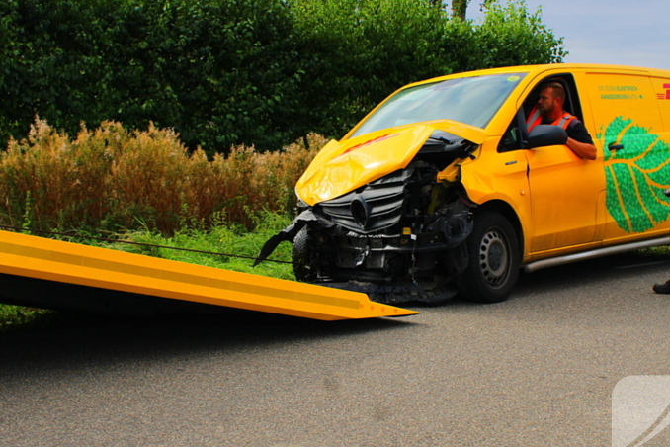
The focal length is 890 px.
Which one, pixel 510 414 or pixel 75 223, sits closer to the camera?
pixel 510 414

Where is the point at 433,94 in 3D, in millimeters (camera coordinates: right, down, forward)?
(934, -1225, 8402)

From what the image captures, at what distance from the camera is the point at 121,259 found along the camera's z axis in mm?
5043

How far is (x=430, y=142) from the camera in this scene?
7023 millimetres

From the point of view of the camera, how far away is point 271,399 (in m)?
4.67

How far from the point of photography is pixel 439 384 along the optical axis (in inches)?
194

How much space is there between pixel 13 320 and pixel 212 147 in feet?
30.5

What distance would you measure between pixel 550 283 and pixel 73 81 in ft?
29.4

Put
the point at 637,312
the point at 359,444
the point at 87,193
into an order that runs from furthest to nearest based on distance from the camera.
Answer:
the point at 87,193
the point at 637,312
the point at 359,444

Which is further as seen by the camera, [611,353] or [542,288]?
[542,288]

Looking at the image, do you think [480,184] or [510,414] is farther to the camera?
[480,184]

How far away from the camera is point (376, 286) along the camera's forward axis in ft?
22.7

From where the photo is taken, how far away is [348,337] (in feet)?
20.1

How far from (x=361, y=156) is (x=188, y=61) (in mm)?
8912

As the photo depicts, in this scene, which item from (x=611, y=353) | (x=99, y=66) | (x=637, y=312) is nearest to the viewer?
(x=611, y=353)

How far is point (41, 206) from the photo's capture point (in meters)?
9.47

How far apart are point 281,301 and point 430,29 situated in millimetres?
13967

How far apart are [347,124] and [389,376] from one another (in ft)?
41.9

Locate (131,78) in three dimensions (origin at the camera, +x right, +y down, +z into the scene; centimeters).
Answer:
(-338, -241, 1471)

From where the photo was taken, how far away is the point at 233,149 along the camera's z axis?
11747mm

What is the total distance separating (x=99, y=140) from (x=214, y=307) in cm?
530

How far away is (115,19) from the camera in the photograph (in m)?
14.8

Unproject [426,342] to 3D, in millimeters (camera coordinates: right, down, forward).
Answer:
(602, 784, 5877)
